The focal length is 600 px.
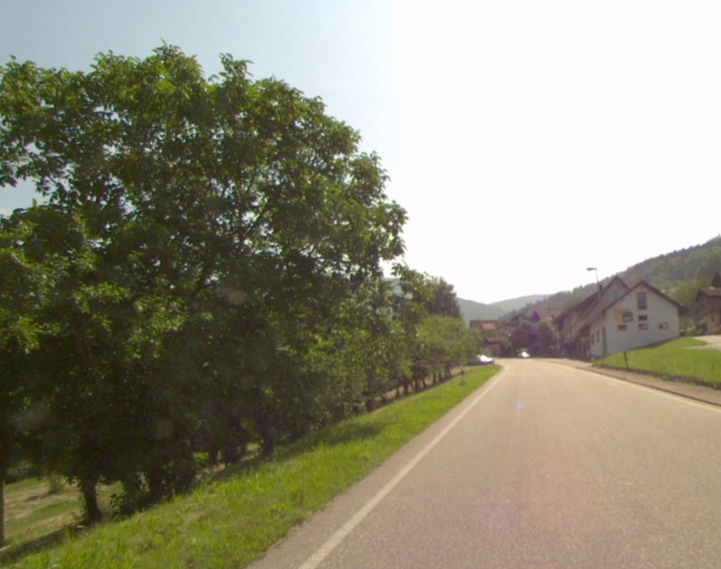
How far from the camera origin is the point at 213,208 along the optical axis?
13.7 m

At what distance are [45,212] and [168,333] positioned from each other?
5337mm

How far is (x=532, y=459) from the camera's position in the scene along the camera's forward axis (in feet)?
28.5

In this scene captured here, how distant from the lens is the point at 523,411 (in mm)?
15634

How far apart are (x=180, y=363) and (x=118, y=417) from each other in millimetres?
2572

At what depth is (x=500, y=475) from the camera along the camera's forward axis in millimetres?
7703

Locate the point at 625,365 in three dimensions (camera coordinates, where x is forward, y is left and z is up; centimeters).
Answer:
(3597, -1723, -513)

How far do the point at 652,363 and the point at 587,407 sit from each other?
53.7ft

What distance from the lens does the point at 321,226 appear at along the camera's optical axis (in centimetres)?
1189

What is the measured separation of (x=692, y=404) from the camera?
15099mm

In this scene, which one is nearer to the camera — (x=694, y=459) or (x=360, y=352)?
(x=694, y=459)

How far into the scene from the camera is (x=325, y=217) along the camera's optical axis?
14287mm

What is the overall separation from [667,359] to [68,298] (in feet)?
89.6

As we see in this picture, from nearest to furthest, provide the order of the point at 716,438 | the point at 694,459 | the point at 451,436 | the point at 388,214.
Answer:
1. the point at 694,459
2. the point at 716,438
3. the point at 451,436
4. the point at 388,214

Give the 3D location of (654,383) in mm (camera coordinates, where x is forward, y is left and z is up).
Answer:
(23705, -12821, -4196)

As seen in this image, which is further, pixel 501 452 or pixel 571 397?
pixel 571 397

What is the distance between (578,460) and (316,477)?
12.3ft

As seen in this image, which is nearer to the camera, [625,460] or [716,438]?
[625,460]

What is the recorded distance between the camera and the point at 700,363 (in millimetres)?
22040

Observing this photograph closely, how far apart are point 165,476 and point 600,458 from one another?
8.07 m

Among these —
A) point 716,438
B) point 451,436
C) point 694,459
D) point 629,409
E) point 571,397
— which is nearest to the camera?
point 694,459

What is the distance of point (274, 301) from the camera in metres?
12.1

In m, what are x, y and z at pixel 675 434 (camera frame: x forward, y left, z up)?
(9.90, -5.83, -2.74)
